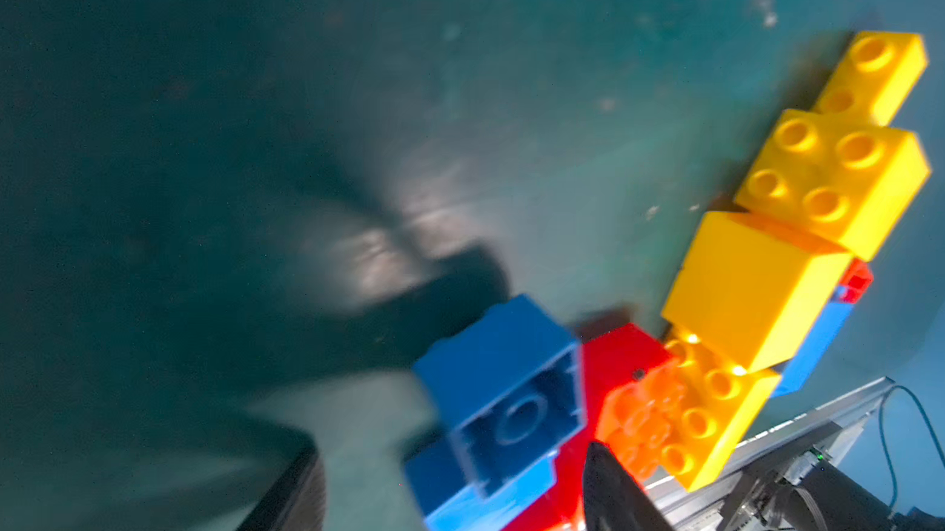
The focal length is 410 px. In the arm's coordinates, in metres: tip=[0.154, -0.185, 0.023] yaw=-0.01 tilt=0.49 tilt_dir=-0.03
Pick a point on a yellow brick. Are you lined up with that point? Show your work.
Yellow brick: at (760, 273)
Spot straight below the gripper: (450, 451)
Offset right in the image ≈ 0.101 m
Offset up in the image ≈ 0.019 m
Image right, in the arm's axes = (cos(yaw), sin(yaw)) = (cos(-0.01), sin(-0.01)) = (1.000, -0.010)
Image up, in the arm's axes = (-sin(yaw), cos(yaw)) = (0.010, 1.000)
Move = offset right × image right + offset up × image up = 0.101 × (1.000, -0.010) + 0.019 × (0.010, 1.000) = (0.101, 0.018) m
New position = tip + move = (0.154, -0.185) + (0.101, 0.018) = (0.255, -0.167) m
Distance to move = √(0.101² + 0.018²) = 0.103 m
Lined up (within 0.02 m)? 0.103 ≥ 0.02, so no
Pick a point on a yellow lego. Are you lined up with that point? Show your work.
Yellow lego: at (837, 177)
Spot straight below the gripper: (450, 451)
Offset right in the image ≈ 0.124 m
Offset up in the image ≈ 0.043 m
Image right, in the arm's axes = (cos(yaw), sin(yaw)) = (cos(-0.01), sin(-0.01)) = (1.000, -0.010)
Image up, in the arm's axes = (-sin(yaw), cos(yaw)) = (0.010, 1.000)
Move = offset right × image right + offset up × image up = 0.124 × (1.000, -0.010) + 0.043 × (0.010, 1.000) = (0.124, 0.042) m
New position = tip + move = (0.154, -0.185) + (0.124, 0.042) = (0.278, -0.143) m
Distance to move = √(0.124² + 0.042²) = 0.131 m
Lined up (within 0.02 m)? 0.131 ≥ 0.02, so no
